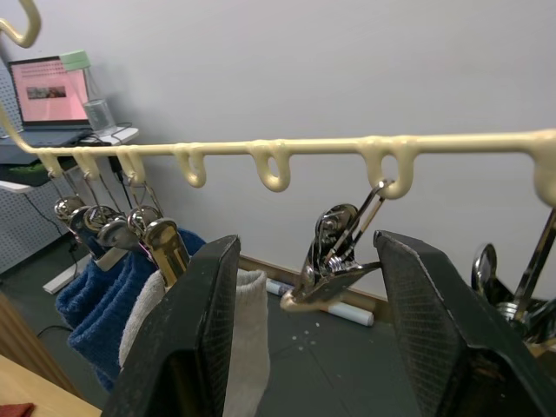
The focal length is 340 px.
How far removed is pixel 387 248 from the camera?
0.096 m

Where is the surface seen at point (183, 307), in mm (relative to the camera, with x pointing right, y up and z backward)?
(-19, -20, -66)

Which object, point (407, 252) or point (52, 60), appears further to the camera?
point (52, 60)

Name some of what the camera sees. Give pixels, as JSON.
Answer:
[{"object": "free clip", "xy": [335, 261]}]

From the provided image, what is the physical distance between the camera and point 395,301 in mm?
89

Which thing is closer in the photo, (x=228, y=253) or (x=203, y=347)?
(x=203, y=347)

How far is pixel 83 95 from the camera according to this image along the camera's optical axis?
993mm

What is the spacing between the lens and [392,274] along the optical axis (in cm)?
9.2

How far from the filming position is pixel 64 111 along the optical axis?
3.410 feet

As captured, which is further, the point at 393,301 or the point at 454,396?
the point at 393,301

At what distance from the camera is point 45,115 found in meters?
1.064

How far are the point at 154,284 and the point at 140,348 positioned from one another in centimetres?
10.0

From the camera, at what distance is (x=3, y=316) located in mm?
429

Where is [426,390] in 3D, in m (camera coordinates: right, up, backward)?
(0.031, -0.038, -0.069)

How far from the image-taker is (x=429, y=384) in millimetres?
68

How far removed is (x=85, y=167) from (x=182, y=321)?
0.131 metres

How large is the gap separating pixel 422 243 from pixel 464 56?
0.676 m

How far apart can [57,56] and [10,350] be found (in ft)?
2.948
